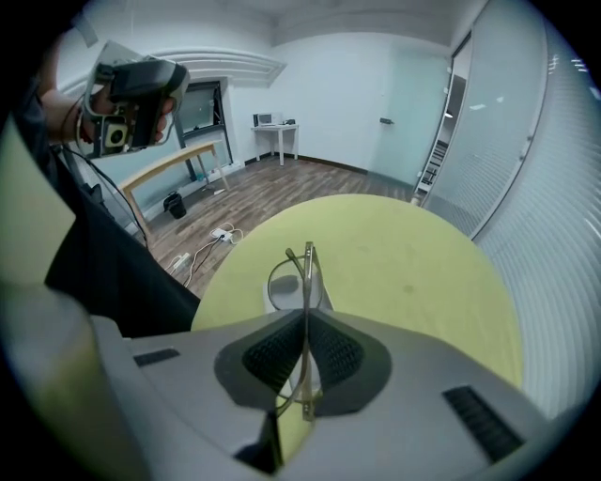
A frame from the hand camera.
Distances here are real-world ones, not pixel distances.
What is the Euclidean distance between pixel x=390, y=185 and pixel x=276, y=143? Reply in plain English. The direct distance between pixel x=390, y=185 and pixel x=276, y=143 works out to 8.6 feet.
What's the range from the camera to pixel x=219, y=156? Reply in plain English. Pixel x=219, y=156 lies at roughly 7.7 feet from the camera.
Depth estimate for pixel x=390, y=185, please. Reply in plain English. The depth at pixel x=390, y=185 is 7.3 feet.
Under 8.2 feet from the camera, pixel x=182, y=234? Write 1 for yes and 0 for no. 1
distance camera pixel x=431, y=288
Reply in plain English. The depth of pixel x=431, y=288 is 0.8 feet.
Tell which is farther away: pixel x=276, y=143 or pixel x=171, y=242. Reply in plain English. For pixel x=276, y=143 versus pixel x=171, y=242, the deeper object is pixel x=276, y=143.
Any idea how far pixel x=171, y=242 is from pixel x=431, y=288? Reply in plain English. Pixel x=431, y=288 lies at a distance from pixel x=171, y=242 of about 6.5 feet.
